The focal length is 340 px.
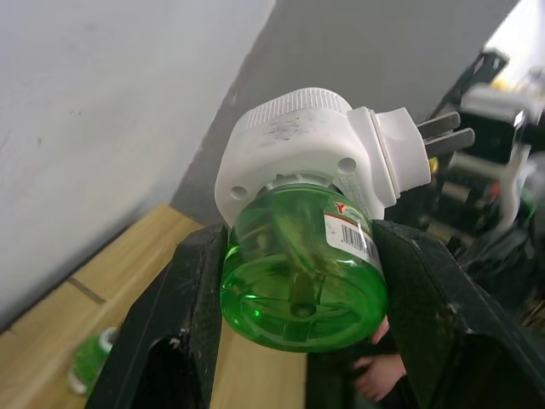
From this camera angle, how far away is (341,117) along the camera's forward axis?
106 mm

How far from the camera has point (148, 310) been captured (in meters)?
0.063

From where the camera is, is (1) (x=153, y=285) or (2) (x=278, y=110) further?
(2) (x=278, y=110)

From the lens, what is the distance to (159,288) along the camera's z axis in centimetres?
6.7

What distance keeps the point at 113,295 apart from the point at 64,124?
0.200 m

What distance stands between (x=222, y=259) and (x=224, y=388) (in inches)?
11.94

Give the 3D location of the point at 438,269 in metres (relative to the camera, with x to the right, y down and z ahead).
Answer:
(0.034, 0.013, 0.066)

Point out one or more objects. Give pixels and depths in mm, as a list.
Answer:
- green liquid bottle (300, 272): 75 mm

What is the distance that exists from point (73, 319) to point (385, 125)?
0.331 meters

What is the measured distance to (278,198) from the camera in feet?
0.293

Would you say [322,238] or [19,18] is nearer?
[322,238]

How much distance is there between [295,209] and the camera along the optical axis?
8.4cm

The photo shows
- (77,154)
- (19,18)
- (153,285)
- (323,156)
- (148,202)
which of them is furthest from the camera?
(148,202)

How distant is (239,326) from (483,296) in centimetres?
5.7

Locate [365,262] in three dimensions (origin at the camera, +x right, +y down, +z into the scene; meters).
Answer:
(0.022, 0.013, 0.077)

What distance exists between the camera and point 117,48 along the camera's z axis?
236 mm

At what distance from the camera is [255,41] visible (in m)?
0.603

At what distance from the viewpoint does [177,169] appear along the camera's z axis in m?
0.622
